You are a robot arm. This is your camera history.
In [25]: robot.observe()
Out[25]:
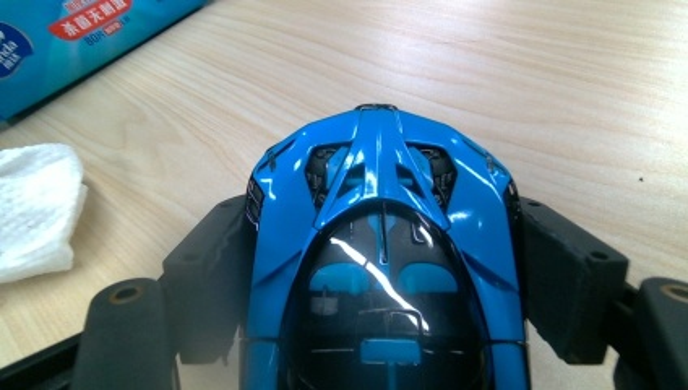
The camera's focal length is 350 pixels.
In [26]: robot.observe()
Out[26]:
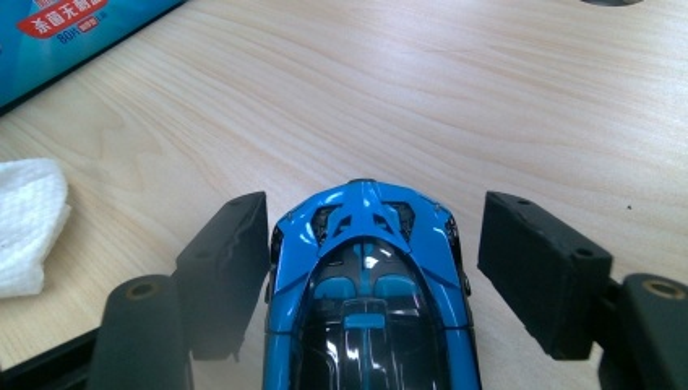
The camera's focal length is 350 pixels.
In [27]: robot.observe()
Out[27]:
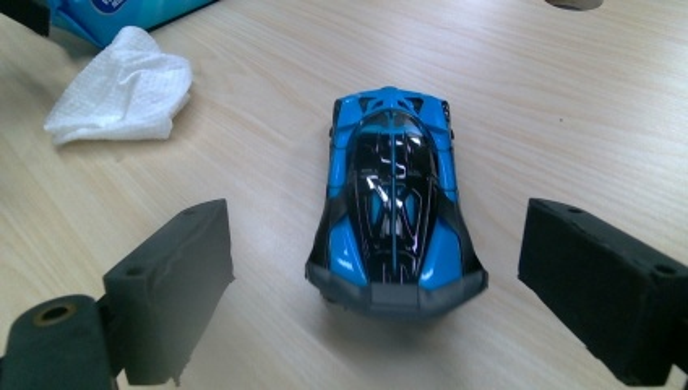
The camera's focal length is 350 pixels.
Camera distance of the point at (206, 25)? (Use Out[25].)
279 millimeters
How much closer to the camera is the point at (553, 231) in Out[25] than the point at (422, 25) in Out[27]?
227 millimeters
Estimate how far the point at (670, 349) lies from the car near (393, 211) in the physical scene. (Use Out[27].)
85 millimeters
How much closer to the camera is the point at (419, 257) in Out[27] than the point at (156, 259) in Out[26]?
31 millimeters
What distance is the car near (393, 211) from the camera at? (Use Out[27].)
134 millimeters
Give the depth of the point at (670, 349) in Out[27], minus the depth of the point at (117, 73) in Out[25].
-196 millimeters
